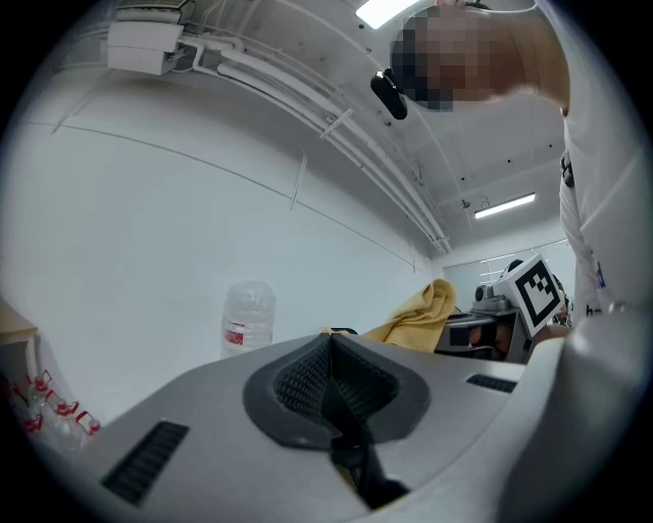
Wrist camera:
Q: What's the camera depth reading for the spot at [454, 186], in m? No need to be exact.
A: 2.5 m
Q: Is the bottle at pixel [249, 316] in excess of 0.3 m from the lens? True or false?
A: true
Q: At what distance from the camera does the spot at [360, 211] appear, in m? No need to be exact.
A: 1.8 m
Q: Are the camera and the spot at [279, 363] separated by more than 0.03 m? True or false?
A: true
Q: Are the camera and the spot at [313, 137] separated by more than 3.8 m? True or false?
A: false
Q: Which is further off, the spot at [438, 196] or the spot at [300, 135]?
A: the spot at [438, 196]
